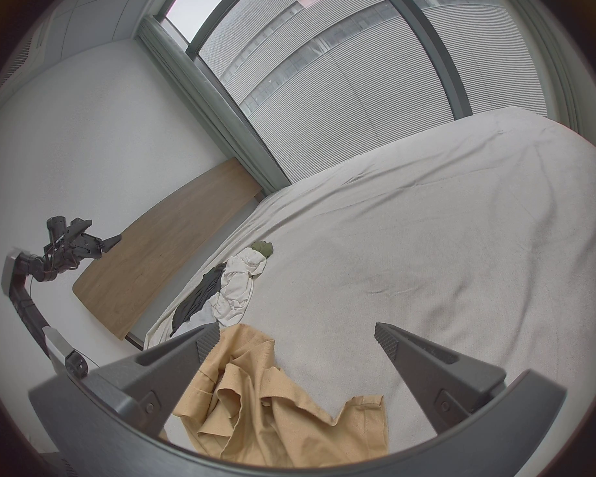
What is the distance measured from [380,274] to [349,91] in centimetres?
117.4

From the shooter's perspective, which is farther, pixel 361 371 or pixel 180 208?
pixel 180 208

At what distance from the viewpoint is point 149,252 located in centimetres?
75.5

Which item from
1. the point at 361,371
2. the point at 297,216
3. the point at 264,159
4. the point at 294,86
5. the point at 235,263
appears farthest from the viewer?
the point at 264,159

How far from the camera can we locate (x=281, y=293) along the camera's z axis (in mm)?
372

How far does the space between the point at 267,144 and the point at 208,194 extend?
650 mm

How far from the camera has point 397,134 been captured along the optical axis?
891 millimetres

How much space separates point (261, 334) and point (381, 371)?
19.0 cm

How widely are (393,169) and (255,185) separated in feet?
3.89

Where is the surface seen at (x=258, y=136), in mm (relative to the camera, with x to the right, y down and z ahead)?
(-334, -863, 1277)

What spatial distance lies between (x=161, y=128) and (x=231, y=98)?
629 mm

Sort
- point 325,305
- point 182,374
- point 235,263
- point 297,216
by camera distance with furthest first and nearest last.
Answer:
point 297,216 > point 235,263 > point 325,305 > point 182,374

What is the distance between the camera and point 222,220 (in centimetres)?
114.3

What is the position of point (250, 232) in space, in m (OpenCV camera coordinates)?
(-0.251, -0.030, 0.871)

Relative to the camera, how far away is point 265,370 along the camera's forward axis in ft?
0.53

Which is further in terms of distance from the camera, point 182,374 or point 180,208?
point 180,208

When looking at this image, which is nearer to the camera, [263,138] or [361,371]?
[361,371]

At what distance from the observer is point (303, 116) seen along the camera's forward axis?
1060 mm

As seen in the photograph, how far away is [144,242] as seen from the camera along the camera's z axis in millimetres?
743

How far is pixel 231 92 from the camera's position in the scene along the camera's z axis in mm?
1095

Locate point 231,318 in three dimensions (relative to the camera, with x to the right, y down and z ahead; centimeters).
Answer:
(-17.2, 20.7, 39.2)

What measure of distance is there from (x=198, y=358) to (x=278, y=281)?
351 mm

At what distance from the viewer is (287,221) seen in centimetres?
69.1
